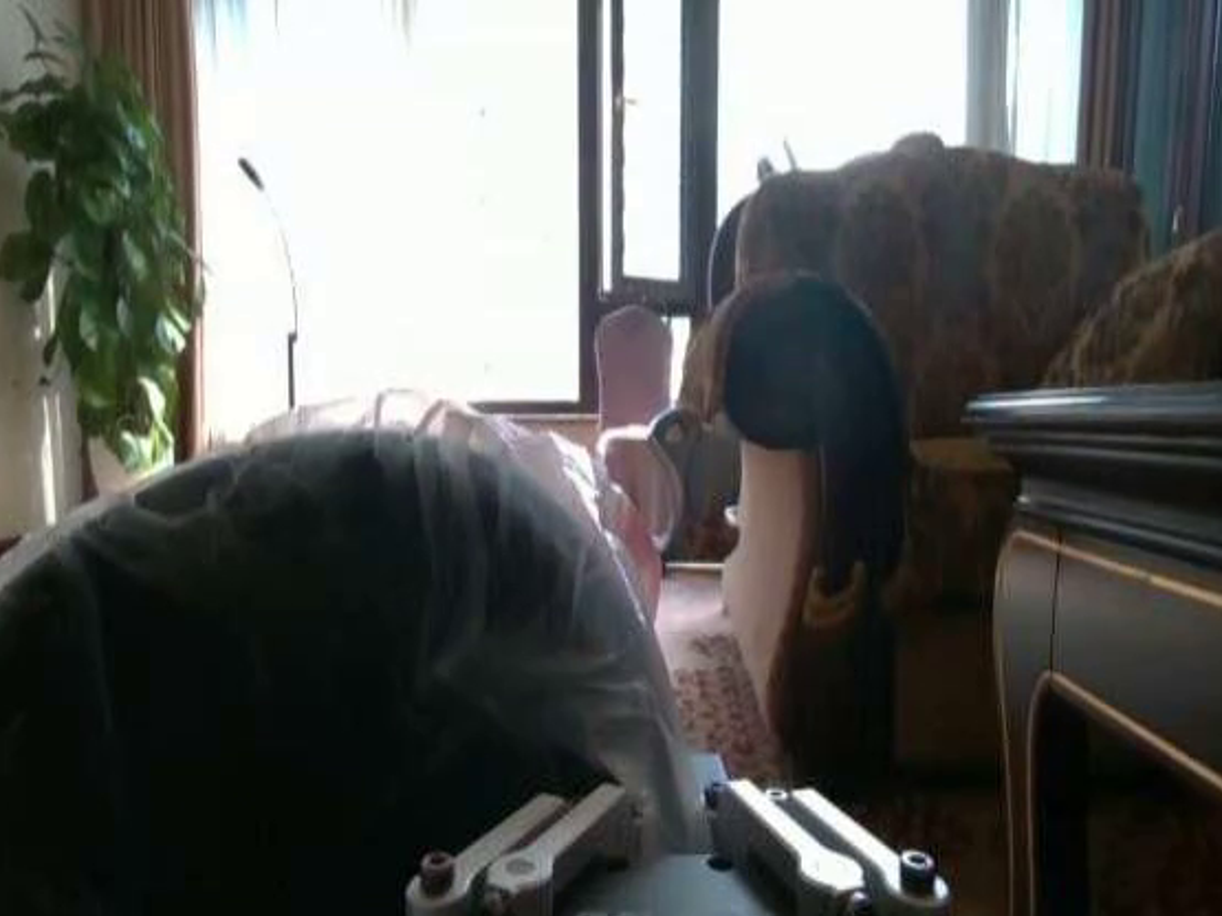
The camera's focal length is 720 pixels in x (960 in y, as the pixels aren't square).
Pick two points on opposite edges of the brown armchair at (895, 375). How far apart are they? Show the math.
Actual span ≈ 119.1 cm
Opposite edges: (788, 746), (961, 150)
Span in pixels = √((961 - 788)² + (746 - 150)²) = 621 px
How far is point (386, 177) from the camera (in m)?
3.652
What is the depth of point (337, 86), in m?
3.630
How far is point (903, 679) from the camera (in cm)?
120.0
